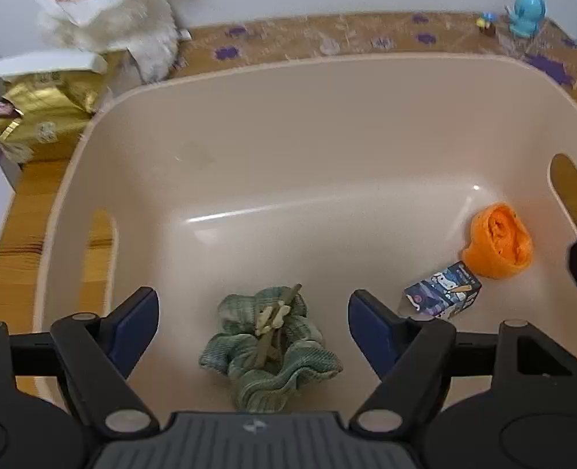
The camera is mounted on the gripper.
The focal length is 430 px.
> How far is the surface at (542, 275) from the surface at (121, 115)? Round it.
30cm
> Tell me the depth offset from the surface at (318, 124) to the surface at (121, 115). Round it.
-4cm
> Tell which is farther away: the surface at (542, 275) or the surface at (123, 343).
the surface at (542, 275)
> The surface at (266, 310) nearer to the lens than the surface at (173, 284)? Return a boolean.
true
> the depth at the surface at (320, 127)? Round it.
28cm
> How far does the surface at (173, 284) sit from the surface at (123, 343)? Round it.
18cm
